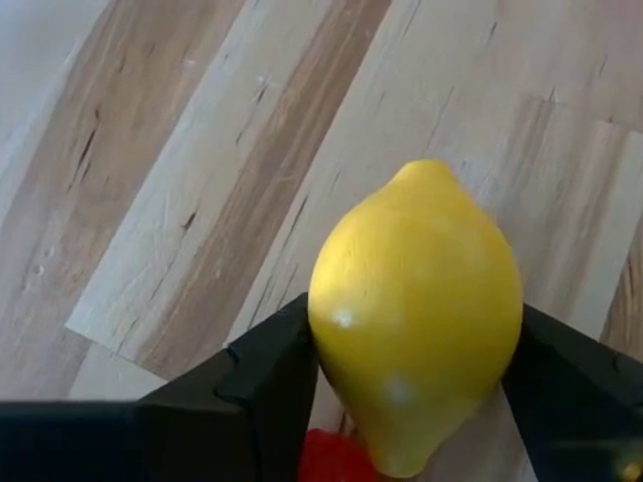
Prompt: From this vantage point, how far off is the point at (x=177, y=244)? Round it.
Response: 13 centimeters from the camera.

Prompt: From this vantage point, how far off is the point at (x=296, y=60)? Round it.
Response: 13 centimeters from the camera.

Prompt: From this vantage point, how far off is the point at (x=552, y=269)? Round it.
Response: 11 centimeters from the camera.

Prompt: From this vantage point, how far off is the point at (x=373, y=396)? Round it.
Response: 8 centimeters from the camera.

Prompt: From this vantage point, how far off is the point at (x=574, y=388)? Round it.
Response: 7 centimeters from the camera.

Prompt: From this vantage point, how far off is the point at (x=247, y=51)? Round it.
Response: 14 centimeters from the camera.

